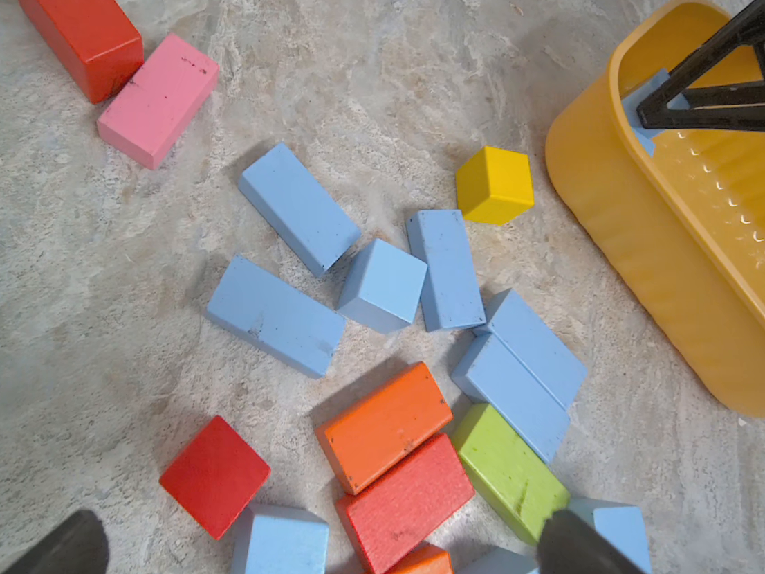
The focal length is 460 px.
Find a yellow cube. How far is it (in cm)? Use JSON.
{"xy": [494, 183], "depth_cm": 24.3}
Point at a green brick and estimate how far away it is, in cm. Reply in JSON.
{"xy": [512, 480], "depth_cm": 21.6}
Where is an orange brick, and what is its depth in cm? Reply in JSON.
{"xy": [369, 437], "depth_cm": 20.0}
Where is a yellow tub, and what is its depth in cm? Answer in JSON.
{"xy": [743, 229], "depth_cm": 33.4}
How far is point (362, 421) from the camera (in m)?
0.20
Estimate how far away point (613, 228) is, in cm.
26.7
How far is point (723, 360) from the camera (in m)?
0.26
